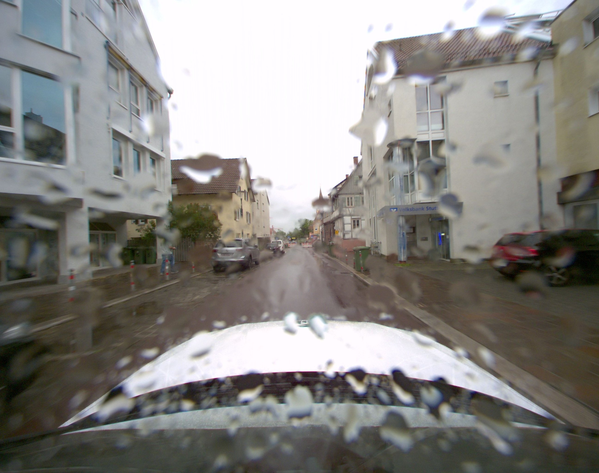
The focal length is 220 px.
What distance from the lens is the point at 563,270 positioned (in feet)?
19.1

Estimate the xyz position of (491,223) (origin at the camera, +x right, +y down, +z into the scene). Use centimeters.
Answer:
(878, -54, 1050)

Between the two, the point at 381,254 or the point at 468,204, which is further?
the point at 381,254

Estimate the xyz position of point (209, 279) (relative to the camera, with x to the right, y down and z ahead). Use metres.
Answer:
(-3.89, 1.79, 9.24)

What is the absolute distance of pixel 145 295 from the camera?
6.37 meters

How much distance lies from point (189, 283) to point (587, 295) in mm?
10694

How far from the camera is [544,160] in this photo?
1022 centimetres

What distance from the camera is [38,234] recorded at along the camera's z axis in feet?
30.1

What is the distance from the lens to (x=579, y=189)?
30.3 feet

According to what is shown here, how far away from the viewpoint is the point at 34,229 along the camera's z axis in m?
9.05

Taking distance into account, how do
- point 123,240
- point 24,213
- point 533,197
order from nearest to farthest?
point 24,213 → point 533,197 → point 123,240

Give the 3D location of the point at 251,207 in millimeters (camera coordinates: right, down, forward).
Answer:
(-7926, -4211, 34178)

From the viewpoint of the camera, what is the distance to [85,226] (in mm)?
8762

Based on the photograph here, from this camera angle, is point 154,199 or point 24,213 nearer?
point 24,213

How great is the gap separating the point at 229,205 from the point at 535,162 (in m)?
22.3

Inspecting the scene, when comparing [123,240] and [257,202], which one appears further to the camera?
[257,202]

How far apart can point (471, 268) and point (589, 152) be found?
251 inches

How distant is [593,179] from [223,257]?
15740mm

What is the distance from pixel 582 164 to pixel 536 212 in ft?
7.46

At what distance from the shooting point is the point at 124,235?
562 inches

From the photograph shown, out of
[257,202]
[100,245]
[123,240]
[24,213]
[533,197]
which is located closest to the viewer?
[24,213]

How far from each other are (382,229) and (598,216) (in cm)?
869

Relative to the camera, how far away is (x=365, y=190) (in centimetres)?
2084
